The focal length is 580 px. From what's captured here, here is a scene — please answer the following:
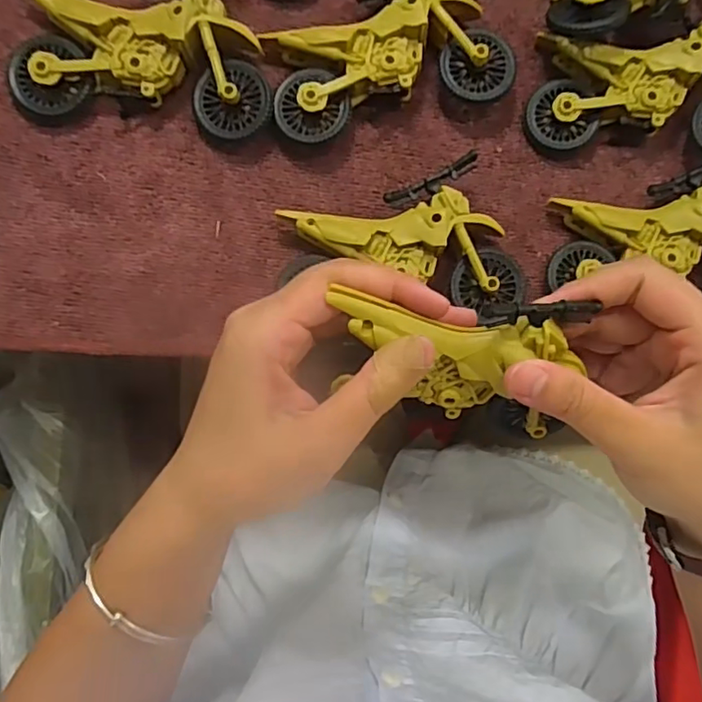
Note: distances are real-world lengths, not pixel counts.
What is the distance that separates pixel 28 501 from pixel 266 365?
26.4cm

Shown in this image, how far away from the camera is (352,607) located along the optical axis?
0.314 m

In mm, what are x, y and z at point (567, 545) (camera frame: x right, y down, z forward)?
(156, 140, 390)

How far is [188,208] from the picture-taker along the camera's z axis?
295 millimetres

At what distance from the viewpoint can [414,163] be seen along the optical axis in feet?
0.988

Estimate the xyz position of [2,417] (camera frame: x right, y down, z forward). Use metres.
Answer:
(-0.232, 0.047, 0.402)

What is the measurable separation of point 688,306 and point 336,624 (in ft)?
0.743

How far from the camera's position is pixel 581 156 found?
0.304 meters

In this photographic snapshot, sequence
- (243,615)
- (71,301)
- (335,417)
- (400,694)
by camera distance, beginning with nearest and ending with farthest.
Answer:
(335,417) < (400,694) < (71,301) < (243,615)

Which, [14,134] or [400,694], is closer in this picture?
[400,694]

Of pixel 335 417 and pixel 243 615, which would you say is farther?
pixel 243 615

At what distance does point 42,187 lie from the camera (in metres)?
0.293

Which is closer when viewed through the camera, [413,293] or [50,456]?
[413,293]

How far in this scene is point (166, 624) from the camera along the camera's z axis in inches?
9.45

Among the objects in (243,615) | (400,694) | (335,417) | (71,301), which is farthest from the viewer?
(243,615)

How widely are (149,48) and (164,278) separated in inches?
4.02

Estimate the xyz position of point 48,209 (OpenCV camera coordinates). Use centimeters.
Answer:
(-14.1, -6.4, 29.2)

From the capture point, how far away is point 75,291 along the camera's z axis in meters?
0.289

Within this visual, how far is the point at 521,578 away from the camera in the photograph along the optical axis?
1.193 ft

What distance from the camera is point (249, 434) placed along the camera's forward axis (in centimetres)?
19.9

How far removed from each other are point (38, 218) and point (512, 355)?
0.753 ft

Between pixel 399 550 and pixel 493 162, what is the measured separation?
0.776 ft

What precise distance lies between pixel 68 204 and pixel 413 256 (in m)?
0.165
